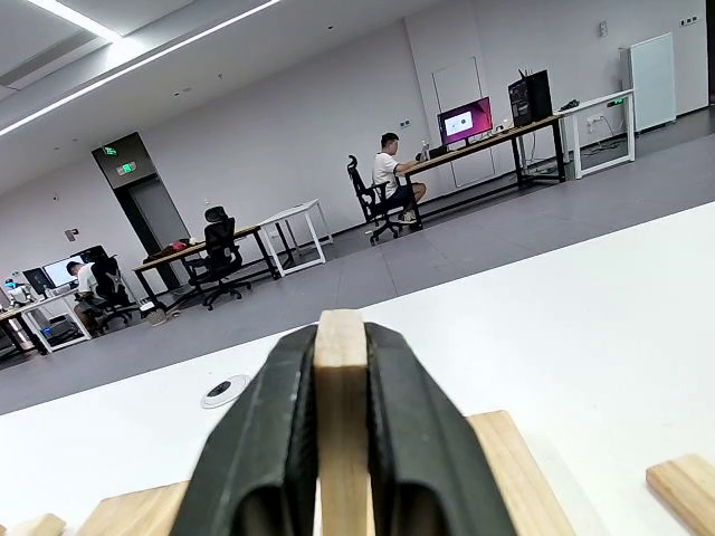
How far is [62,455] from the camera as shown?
37.4cm

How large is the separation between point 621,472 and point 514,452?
0.161 ft

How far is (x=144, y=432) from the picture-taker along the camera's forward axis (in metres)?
0.359

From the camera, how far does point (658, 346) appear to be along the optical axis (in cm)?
23.2

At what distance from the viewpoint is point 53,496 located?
0.305 m

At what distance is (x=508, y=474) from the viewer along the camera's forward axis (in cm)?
17.4

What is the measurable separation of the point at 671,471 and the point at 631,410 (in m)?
0.046

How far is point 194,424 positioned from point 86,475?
0.107 m

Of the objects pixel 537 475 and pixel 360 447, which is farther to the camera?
pixel 537 475

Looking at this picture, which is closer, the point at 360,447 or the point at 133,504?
the point at 360,447

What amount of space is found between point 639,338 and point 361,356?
0.873 feet

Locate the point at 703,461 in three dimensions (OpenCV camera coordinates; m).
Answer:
(0.165, 0.079, 0.155)

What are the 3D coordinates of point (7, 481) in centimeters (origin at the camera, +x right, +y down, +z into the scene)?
(-38.0, 20.6, 35.8)

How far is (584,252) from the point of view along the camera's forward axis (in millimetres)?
392

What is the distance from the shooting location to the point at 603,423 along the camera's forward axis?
0.636 ft

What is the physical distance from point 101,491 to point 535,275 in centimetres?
47.0

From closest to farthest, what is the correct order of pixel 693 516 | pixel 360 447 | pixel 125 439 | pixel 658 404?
pixel 360 447, pixel 693 516, pixel 658 404, pixel 125 439

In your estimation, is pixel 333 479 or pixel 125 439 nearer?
pixel 333 479

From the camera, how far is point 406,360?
73 mm

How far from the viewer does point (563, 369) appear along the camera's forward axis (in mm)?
243

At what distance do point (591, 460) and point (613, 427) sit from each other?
0.028 metres

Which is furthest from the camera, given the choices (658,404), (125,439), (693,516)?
(125,439)

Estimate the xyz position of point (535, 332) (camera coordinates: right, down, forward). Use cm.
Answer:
(15.8, 3.2, 29.2)
